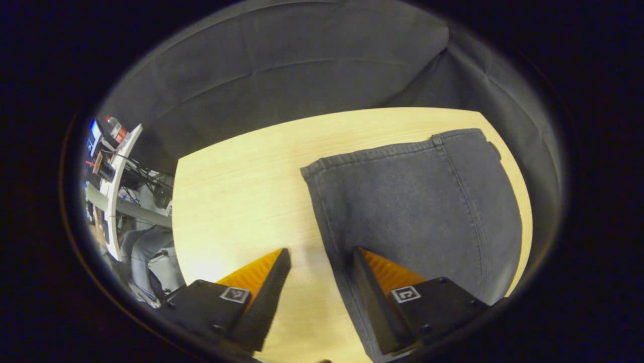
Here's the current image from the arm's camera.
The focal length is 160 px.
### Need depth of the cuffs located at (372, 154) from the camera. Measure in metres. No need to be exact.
The cuffs located at (372, 154) sits about 0.20 m away.

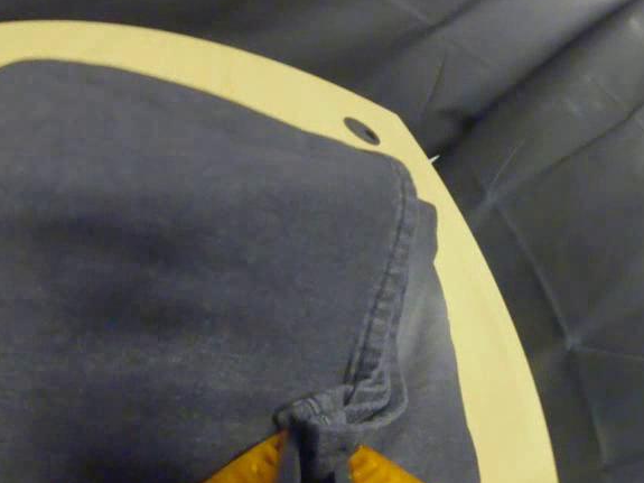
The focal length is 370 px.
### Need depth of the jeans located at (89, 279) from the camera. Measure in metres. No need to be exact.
The jeans located at (89, 279) sits about 0.11 m away.

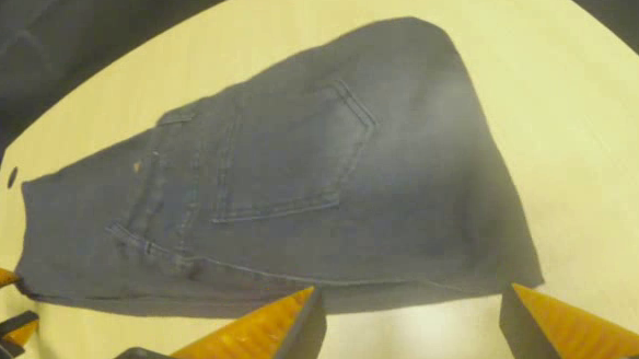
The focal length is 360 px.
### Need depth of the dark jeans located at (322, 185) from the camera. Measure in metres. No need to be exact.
The dark jeans located at (322, 185) sits about 0.23 m away.

